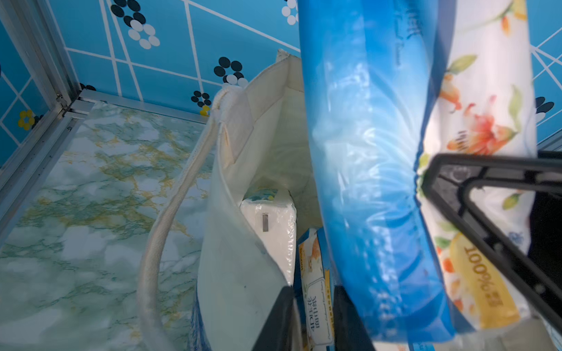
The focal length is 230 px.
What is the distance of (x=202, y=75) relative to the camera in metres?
0.471

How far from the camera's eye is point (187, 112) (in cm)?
53.7

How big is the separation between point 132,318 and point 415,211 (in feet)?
1.158

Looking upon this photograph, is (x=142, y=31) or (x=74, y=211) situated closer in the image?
(x=74, y=211)

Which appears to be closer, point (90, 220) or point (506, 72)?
point (506, 72)

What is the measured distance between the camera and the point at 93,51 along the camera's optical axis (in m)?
0.439

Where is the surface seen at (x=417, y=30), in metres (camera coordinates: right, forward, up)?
(0.047, 0.073, 0.047)

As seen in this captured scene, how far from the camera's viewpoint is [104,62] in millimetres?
454

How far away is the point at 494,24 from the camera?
6.7 cm

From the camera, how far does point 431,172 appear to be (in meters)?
0.077

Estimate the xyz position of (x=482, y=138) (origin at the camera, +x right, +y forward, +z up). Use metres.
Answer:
(0.071, 0.073, 0.012)

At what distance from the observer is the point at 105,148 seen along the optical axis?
409mm

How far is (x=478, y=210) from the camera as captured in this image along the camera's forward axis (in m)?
0.073

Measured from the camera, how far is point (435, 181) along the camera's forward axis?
7.8 cm

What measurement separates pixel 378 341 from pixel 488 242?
5.1 centimetres

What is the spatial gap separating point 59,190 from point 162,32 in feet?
0.892

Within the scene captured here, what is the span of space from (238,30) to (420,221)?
42.9 cm

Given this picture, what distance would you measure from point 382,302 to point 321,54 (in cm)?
8.6

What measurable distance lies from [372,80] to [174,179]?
0.396 metres

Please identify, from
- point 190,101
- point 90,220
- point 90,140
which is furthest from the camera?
point 190,101

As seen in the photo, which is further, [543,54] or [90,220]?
[543,54]

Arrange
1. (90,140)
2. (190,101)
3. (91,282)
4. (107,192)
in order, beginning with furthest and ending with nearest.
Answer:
1. (190,101)
2. (90,140)
3. (107,192)
4. (91,282)

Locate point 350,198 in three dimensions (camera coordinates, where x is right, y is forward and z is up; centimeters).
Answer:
(2.6, 8.2, -0.8)
